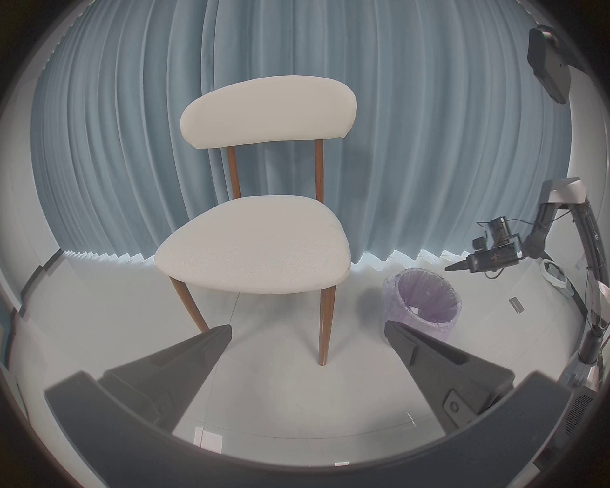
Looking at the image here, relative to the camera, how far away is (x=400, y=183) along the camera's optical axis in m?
0.616

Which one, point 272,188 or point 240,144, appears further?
point 272,188

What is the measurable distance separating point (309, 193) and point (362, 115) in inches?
14.71

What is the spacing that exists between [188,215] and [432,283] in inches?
41.60

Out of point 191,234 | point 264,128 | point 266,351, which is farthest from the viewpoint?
point 266,351

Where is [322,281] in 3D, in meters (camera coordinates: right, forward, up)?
(0.027, 0.248, -0.057)

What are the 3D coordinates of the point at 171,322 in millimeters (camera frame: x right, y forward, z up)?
(-588, 564, -345)

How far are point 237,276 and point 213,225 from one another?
0.176 metres

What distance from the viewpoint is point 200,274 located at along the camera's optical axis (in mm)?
239

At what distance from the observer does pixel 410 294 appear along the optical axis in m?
0.536

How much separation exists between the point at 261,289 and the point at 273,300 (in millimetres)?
505

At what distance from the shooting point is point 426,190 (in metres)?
0.660

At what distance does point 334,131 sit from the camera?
367mm

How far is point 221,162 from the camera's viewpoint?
545 millimetres

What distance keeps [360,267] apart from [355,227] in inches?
9.88

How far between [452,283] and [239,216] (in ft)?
3.657

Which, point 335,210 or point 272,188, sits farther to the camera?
point 335,210

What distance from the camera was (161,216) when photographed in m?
0.708

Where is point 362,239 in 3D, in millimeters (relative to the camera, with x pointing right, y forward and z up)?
(282, 781, 23)

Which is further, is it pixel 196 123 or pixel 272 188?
pixel 272 188

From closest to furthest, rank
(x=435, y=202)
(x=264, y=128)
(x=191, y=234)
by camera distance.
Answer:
(x=191, y=234) → (x=264, y=128) → (x=435, y=202)

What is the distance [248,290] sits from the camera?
0.783 ft

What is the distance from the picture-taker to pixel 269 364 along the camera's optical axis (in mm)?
485
